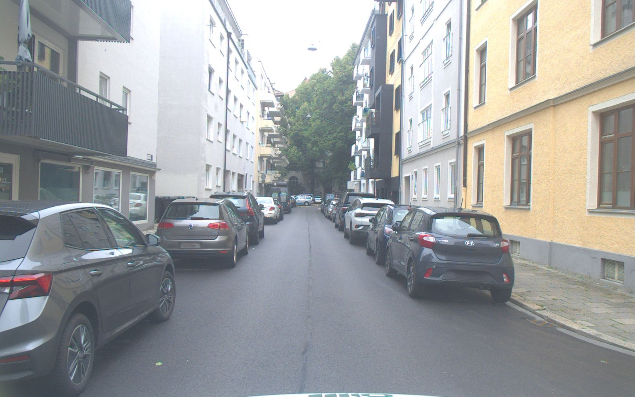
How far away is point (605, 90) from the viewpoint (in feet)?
35.5

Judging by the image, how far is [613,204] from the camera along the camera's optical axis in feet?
35.4

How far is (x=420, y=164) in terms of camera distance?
91.4 ft

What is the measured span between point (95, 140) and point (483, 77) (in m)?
13.3

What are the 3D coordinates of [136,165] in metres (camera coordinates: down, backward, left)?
(-0.97, -18.46, 6.43)

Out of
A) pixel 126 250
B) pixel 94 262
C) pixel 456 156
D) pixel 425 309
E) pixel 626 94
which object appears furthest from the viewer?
pixel 456 156

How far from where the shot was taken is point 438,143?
79.2 feet

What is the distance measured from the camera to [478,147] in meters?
19.0

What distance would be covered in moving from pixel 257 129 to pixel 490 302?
49.2 m

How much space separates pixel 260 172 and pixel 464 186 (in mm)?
41493

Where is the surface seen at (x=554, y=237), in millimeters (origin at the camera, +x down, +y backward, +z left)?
(954, -12849, -5566)

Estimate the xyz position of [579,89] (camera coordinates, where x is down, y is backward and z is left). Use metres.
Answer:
(-2.24, -11.83, -5.69)

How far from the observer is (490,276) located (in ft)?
28.1

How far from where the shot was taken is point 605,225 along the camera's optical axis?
35.1 ft

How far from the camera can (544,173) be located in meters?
13.3

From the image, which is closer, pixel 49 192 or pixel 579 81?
pixel 579 81

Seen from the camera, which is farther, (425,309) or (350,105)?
(350,105)

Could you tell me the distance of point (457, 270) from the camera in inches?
339

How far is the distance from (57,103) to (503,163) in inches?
475

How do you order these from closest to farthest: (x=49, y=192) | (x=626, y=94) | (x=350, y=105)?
1. (x=626, y=94)
2. (x=49, y=192)
3. (x=350, y=105)

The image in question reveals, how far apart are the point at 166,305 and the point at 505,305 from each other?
17.8 feet

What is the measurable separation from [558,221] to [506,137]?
12.7ft

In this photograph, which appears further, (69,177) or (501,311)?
(69,177)
